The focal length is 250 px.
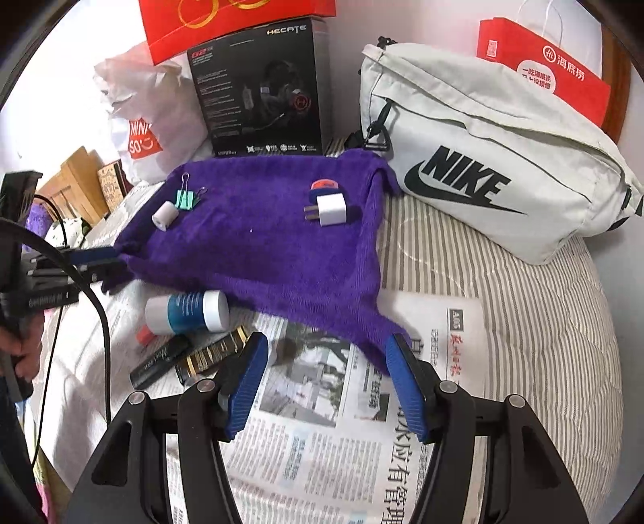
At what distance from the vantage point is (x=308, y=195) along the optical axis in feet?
0.992

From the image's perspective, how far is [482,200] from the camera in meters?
0.214

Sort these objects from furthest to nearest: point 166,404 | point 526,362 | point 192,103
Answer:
point 192,103 > point 526,362 > point 166,404

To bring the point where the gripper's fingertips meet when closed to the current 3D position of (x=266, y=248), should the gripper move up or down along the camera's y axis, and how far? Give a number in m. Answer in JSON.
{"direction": "up", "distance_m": 0.064}

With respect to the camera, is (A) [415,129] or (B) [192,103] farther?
(B) [192,103]

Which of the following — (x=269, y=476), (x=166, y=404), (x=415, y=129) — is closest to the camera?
(x=166, y=404)

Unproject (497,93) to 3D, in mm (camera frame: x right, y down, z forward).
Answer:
(192, -203, 172)

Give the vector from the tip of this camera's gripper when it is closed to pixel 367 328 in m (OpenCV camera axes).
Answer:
(0.027, 0.001, 0.039)

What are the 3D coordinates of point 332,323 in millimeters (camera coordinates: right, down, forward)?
(4, 37, 186)

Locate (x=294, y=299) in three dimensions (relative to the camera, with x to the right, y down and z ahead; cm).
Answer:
(-2.5, 1.8, 18.1)

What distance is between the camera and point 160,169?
35.7 cm

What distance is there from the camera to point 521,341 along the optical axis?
0.176 meters

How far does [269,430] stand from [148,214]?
332mm

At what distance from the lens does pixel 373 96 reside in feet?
0.748

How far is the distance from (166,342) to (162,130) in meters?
0.336

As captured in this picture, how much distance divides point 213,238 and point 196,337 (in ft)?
0.405

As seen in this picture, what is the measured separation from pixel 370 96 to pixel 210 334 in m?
0.308

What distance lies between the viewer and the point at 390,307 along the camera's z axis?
0.207m

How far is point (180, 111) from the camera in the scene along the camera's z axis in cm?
29.5

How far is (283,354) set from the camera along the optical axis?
0.193m

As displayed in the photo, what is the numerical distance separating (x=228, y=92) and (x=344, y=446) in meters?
0.465

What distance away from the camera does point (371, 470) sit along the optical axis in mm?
131

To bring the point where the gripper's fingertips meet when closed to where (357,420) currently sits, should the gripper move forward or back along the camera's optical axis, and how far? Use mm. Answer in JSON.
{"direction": "forward", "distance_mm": 28}

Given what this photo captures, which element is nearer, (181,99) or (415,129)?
(415,129)

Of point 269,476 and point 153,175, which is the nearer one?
point 269,476

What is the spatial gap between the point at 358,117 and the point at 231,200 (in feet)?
0.899

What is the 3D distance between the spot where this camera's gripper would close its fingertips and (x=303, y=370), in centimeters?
7.0
